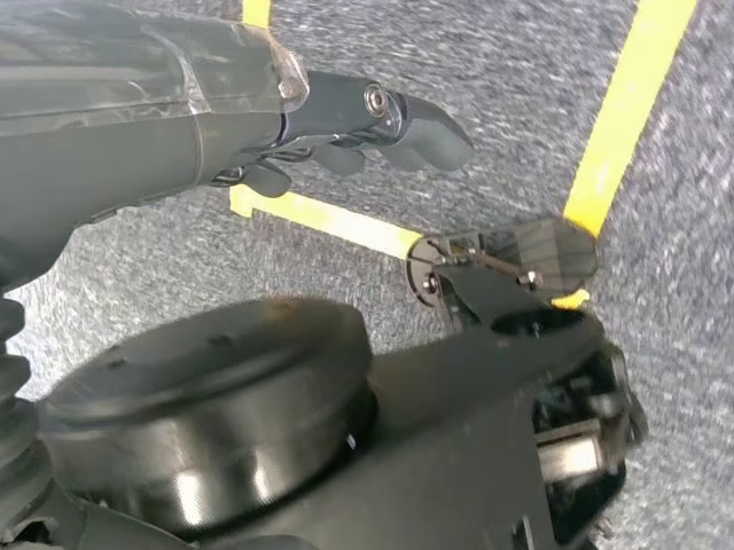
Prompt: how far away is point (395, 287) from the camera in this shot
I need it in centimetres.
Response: 63.0 cm, roughly.

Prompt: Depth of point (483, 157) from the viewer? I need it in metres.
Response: Roughly 0.557 m from the viewpoint.

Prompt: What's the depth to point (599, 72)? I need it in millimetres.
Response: Maybe 502 mm.

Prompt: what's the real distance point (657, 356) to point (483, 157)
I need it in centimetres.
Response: ~28.9 cm

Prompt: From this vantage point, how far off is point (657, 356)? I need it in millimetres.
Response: Depth: 536 mm.

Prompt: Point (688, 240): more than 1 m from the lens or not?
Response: Nope.

